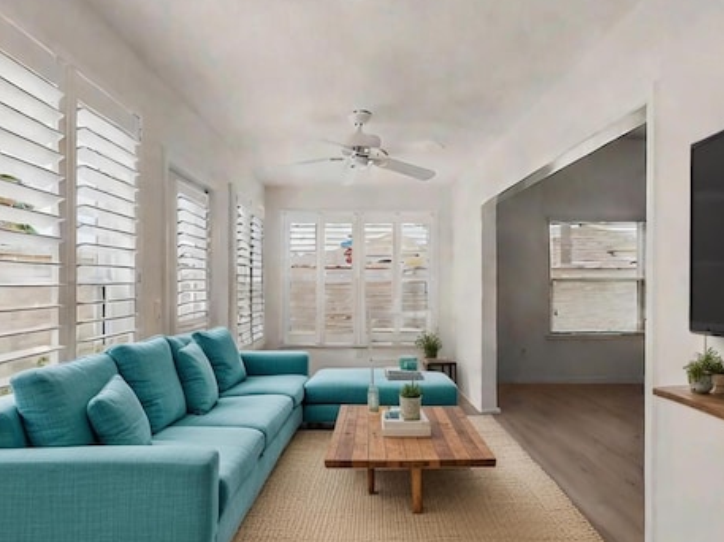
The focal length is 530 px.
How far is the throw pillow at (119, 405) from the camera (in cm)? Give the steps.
Edges: (117, 373), (117, 445)
Actual span ~ 30.8 cm
Span in the image = 445 - 373 = 72 px
Depth = focal length * actual span / span in the image = 530 * 30.8 / 72 = 226.7 cm
